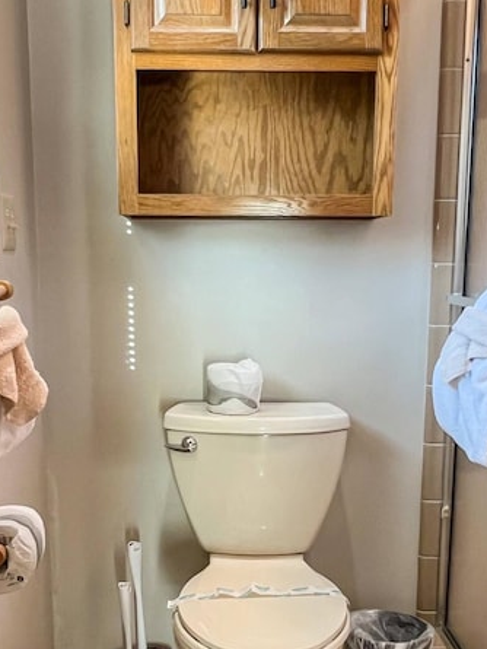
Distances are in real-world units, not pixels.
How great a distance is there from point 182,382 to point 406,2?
3.56ft

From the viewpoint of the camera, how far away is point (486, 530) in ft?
6.26

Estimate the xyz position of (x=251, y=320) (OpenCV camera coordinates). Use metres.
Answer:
(0.02, -0.01, 2.17)

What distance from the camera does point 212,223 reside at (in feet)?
7.03

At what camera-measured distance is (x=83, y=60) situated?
2.13 m

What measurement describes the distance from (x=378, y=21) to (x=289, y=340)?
765mm

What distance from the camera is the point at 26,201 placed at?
207cm

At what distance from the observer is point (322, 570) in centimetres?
222

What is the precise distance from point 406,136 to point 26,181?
0.94 m

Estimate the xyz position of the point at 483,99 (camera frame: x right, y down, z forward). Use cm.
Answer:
(56, -52, 204)

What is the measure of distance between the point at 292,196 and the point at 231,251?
0.83 ft

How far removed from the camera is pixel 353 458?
2.21 metres

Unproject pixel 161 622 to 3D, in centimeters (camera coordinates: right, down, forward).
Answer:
(-23, 82, 222)

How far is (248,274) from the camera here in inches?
85.1

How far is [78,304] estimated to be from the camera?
7.08 ft

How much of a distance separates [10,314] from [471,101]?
4.58 feet

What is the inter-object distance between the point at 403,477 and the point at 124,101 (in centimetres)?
118

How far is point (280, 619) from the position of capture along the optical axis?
1.68 metres
